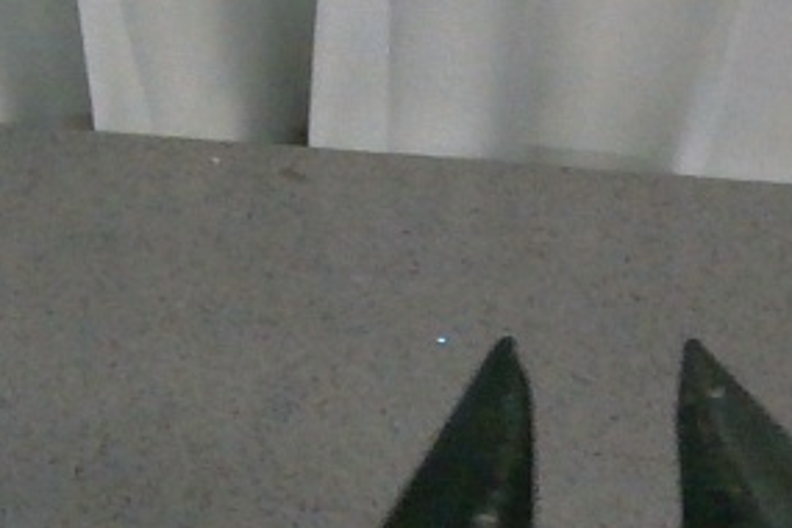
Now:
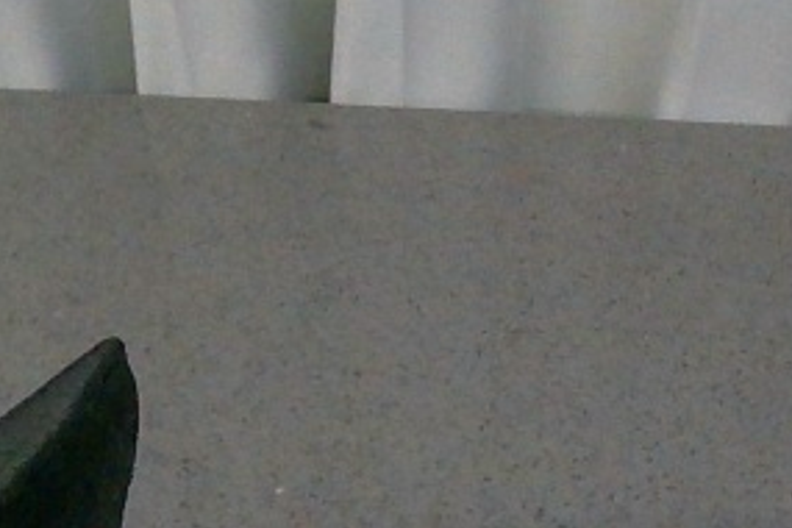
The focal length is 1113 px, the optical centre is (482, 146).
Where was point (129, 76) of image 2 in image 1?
[85, 112]
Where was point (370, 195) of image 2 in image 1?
[346, 268]
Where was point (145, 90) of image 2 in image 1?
[103, 127]
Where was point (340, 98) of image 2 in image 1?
[319, 141]
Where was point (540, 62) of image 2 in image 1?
[544, 108]
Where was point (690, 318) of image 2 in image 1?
hidden
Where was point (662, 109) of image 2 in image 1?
[681, 165]
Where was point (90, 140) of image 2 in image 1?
[37, 188]
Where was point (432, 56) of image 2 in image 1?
[421, 101]
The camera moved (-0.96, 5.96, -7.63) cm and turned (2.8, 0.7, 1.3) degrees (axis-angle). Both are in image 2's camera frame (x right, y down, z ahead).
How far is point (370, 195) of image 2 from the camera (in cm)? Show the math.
Match in image 1: (346, 268)
Lens distortion: small
Without the rotation = (346, 268) rotated by (-2.8, -0.7, -1.3) degrees = (335, 327)
Disparity in y = 327 - 195 = 132 px
Pixels from centre = 327 - 146 = 181 px
Depth = (focal length · move down - pixels from centre · move ahead) / disparity = (1113 · 5.96 - 181 · (-7.63)) / 132 = (6633.48 - (-1381.03)) / 132 = 8014.51 / 132 = 60.7 cm
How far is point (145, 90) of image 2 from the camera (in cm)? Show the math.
Match in image 1: (103, 127)
Lens distortion: small
Without the rotation = (103, 127) rotated by (-2.8, -0.7, -1.3) degrees = (88, 190)
Disparity in y = 190 - 90 = 100 px
Pixels from centre = 190 - 146 = 44 px
Depth = (focal length · move down - pixels from centre · move ahead) / disparity = (1113 · 5.96 - 44 · (-7.63)) / 100 = (6633.48 - (-335.72)) / 100 = 6969.2 / 100 = 69.7 cm
